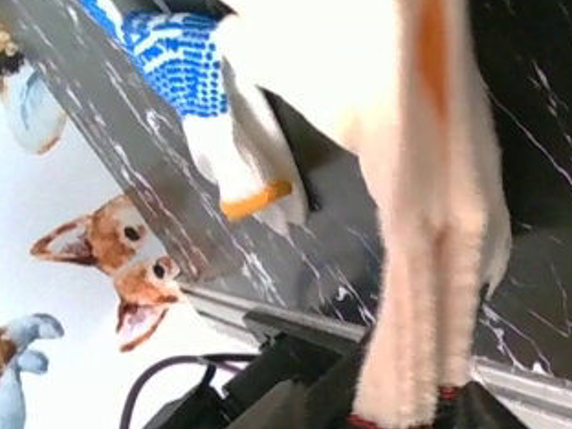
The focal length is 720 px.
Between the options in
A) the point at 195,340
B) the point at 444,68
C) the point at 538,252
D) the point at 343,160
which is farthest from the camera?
the point at 195,340

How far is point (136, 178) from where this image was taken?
2.114ft

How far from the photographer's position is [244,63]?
11.33 inches

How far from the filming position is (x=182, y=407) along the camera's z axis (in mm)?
468

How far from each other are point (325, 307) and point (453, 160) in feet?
0.944

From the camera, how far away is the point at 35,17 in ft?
1.887

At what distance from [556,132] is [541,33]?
2.8 cm

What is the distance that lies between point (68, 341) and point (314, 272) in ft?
1.413

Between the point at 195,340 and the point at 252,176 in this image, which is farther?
the point at 195,340

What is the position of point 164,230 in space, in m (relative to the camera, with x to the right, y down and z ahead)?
(-0.110, 0.016, 0.688)

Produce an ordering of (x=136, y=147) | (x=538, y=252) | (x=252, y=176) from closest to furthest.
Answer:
(x=538, y=252), (x=252, y=176), (x=136, y=147)

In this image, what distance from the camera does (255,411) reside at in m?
0.125

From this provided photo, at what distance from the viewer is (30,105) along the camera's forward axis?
0.759 m

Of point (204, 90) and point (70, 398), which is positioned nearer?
point (204, 90)

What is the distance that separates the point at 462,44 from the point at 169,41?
0.186 m

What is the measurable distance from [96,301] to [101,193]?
0.366 ft

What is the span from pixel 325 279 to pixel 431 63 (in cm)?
26.0

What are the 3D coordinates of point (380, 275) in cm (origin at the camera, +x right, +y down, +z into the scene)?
(4.5, 2.9, 34.2)

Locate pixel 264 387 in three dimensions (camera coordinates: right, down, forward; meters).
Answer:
(-0.014, 0.116, 0.480)

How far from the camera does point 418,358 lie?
17.2 centimetres

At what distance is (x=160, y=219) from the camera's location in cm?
67.3

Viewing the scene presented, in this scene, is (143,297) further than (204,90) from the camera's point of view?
Yes

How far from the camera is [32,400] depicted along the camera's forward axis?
746 millimetres
